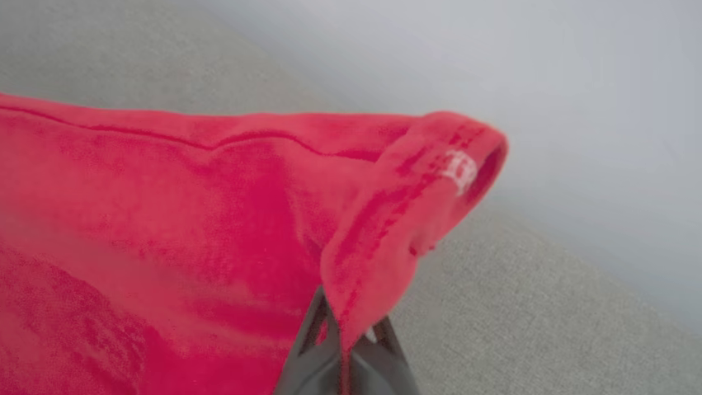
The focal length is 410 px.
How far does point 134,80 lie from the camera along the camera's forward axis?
344 millimetres

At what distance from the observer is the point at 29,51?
34.7cm

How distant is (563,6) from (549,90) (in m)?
0.074

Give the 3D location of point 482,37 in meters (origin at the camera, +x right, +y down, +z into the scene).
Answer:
(0.111, -0.135, 0.355)

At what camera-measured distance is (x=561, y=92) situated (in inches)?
13.93

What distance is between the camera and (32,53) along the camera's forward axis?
347mm

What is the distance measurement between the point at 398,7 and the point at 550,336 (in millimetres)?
299

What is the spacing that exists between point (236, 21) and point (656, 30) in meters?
0.413

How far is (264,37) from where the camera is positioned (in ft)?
1.604

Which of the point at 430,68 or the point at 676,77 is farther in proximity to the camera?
the point at 430,68

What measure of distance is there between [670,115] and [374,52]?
260mm

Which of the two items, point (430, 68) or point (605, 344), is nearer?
point (605, 344)

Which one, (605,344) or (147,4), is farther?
(147,4)

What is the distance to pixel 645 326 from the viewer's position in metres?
0.305

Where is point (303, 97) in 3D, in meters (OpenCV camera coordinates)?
(-0.041, -0.087, 0.361)

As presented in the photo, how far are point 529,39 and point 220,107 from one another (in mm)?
257

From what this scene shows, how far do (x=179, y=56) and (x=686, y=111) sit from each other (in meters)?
0.411

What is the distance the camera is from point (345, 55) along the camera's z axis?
44.8cm

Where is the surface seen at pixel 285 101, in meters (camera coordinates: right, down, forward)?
(-0.057, -0.083, 0.355)

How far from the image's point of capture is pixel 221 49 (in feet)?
1.242

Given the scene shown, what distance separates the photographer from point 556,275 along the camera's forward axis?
0.312 m
